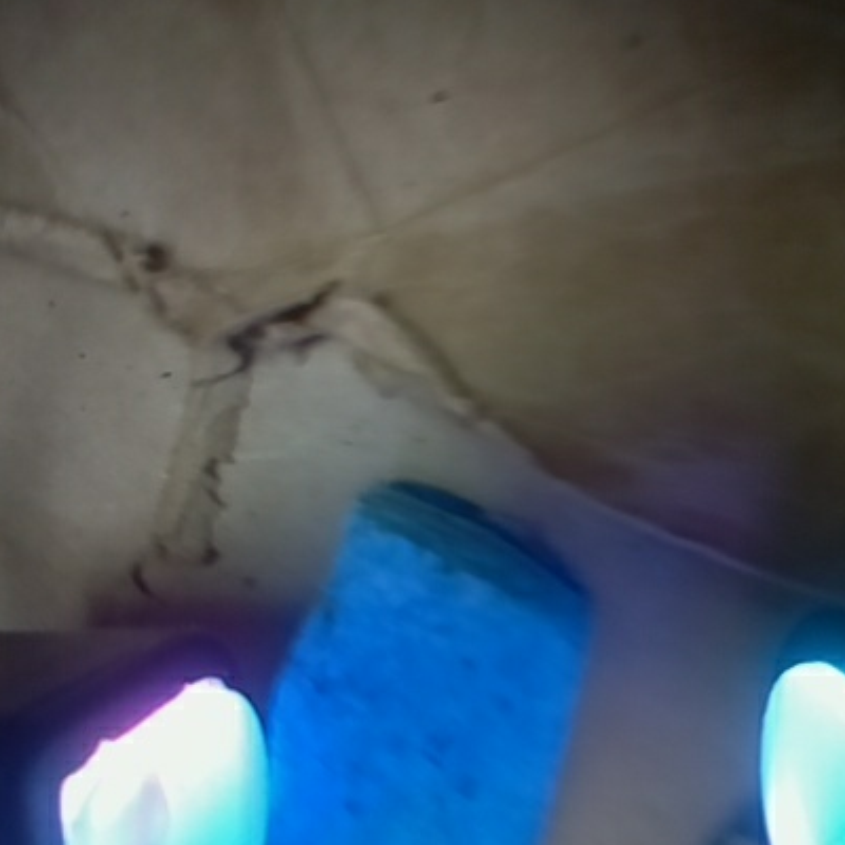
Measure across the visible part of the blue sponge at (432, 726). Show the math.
Real size ~ 3.3 cm
Opposite edges: (274, 691), (563, 755)
Apparent size = sqrt((563 - 274)**2 + (755 - 691)**2) = 296 px
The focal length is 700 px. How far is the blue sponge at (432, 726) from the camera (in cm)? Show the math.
Depth = focal length * real size / apparent size = 700 * 3.3 / 296 = 7.8 cm
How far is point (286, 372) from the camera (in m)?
0.076
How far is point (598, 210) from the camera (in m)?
0.075
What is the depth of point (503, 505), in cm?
7.7
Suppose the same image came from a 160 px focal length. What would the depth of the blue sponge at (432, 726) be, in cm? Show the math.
Depth = focal length * real size / apparent size = 160 * 3.3 / 296 = 1.8 cm
